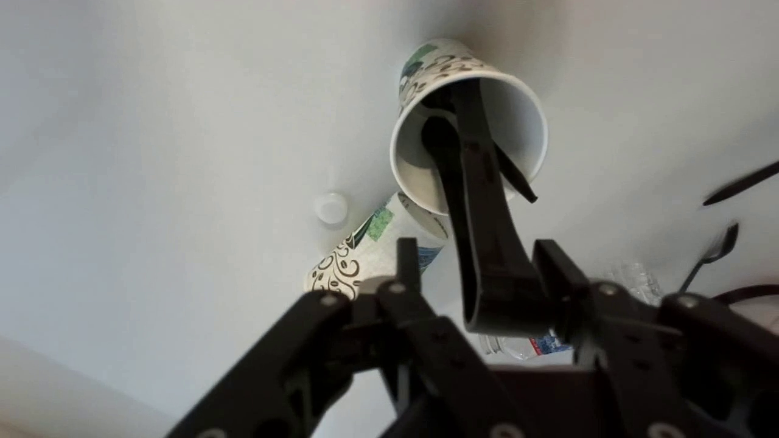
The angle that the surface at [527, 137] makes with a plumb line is 27 degrees.
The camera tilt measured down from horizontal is 53 degrees.
